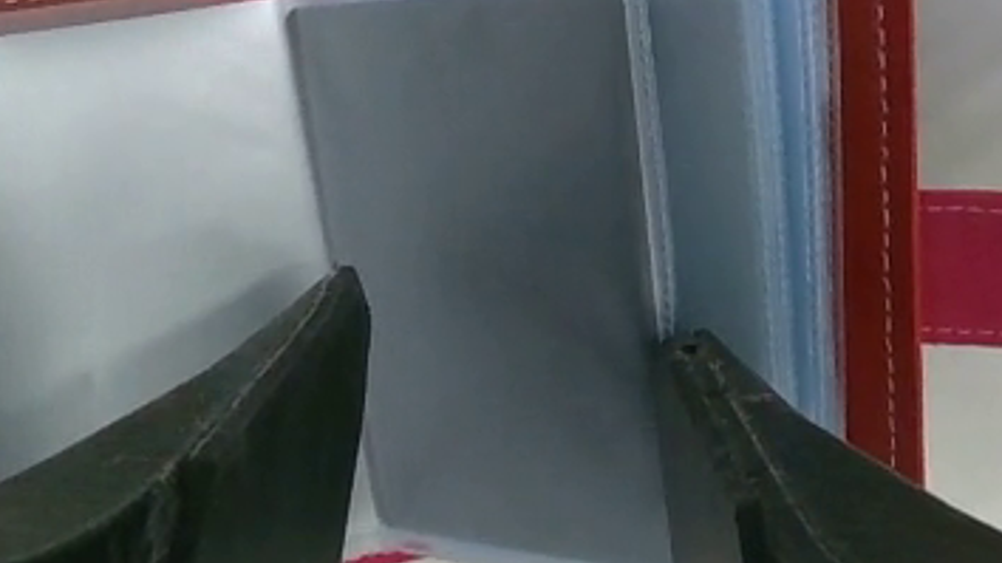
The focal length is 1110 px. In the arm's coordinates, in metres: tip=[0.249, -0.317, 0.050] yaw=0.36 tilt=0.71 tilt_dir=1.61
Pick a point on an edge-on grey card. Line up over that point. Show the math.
Edge-on grey card: pixel (471, 117)
Where the gripper would land: (495, 334)
Error right in the image ~ -0.002 m
Error up in the image ~ 0.031 m
Image right, in the arm's axes = (cos(yaw), sin(yaw)) = (cos(0.36), sin(0.36)) = (0.936, 0.352)
Image up, in the arm's axes = (-sin(yaw), cos(yaw)) = (-0.352, 0.936)
Move = error right * image right + error up * image up = -0.002 * (0.936, 0.352) + 0.031 * (-0.352, 0.936) = (-0.013, 0.028) m
New position = tip + move = (0.249, -0.317) + (-0.013, 0.028) = (0.236, -0.289) m
Distance to move = sqrt((-0.013)**2 + 0.028**2) = 0.031 m
Lined up before the move (within 0.02 m)? 0.031 >= 0.02, so no
